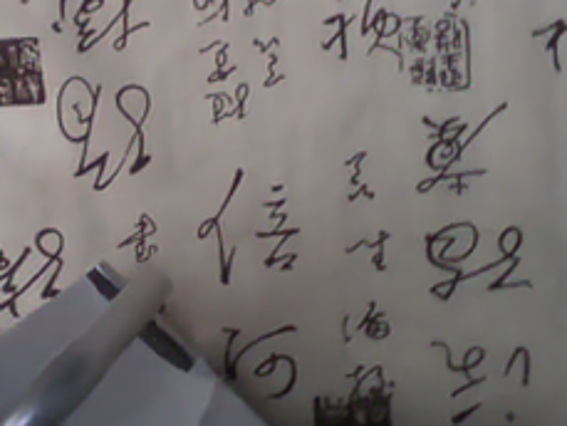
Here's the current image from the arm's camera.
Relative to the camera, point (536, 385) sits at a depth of 49.2 cm.
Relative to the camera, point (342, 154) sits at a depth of 48.9 cm.
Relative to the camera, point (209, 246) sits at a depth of 49.6 cm.
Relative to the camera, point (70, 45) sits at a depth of 49.0 cm.
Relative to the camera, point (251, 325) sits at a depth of 49.6 cm.
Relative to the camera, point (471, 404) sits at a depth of 49.3 cm.
